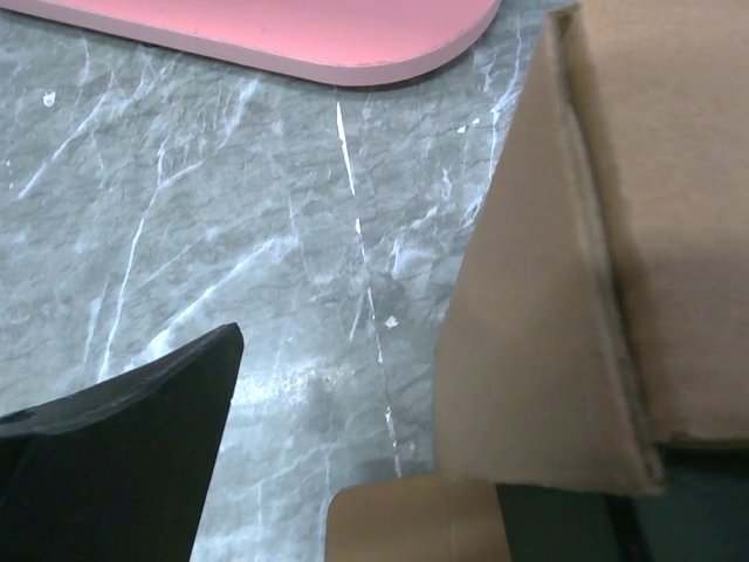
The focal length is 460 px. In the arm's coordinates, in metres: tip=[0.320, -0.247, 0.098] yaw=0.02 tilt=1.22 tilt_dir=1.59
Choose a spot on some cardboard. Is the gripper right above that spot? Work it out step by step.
Cardboard: at (430, 518)
Where the gripper would land: (361, 375)
Gap right in the picture ≈ 0.032 m
Gap up in the picture ≈ -0.064 m
Picture right, in the arm's axes = (cos(yaw), sin(yaw)) = (cos(0.02), sin(0.02)) = (1.000, 0.020)
Picture up, in the arm's axes = (-sin(yaw), cos(yaw)) = (-0.020, 1.000)
Move = gap right × picture right + gap up × picture up = 0.032 × (1.000, 0.020) + (-0.064) × (-0.020, 1.000) = (0.033, -0.063) m
Target = tip + move = (0.320, -0.247) + (0.033, -0.063) = (0.353, -0.310) m
Length of the move = √(0.033² + (-0.063)²) = 0.071 m
Lined up (within 0.02 m)? 0.071 ≥ 0.02, so no
